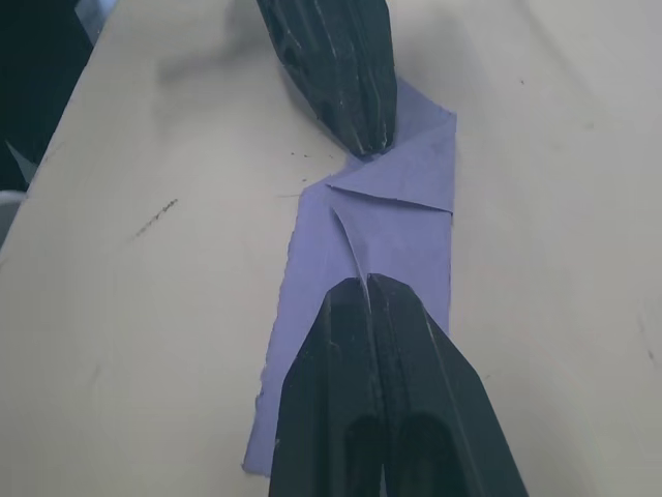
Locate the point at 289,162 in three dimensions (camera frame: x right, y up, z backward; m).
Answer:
(-0.013, 0.027, -0.127)

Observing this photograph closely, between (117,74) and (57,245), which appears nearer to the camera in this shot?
(57,245)

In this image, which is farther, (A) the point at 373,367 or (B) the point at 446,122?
(B) the point at 446,122

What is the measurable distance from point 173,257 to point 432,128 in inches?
3.55

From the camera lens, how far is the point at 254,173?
125 millimetres

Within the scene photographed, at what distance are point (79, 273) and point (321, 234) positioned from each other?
66mm

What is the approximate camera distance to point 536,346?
3.83 inches

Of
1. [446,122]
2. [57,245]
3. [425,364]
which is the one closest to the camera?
[425,364]

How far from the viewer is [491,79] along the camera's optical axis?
0.146 meters

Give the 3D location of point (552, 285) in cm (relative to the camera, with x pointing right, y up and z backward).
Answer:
(5.8, -1.0, -10.5)

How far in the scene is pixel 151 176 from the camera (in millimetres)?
125

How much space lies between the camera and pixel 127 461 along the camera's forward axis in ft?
0.277

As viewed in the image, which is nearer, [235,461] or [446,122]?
[235,461]

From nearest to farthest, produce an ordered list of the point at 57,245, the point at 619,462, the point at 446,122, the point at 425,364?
the point at 425,364 < the point at 619,462 < the point at 57,245 < the point at 446,122

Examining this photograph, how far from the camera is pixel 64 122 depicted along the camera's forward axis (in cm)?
13.7

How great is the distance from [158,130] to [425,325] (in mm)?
111

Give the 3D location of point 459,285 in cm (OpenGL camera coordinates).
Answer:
(3.4, -1.0, -10.6)

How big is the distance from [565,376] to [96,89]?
173mm

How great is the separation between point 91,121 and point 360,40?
0.311 feet

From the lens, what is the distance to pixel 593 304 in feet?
0.336

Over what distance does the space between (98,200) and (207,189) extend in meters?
0.032

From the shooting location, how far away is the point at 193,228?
0.377ft

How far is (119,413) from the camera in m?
0.089
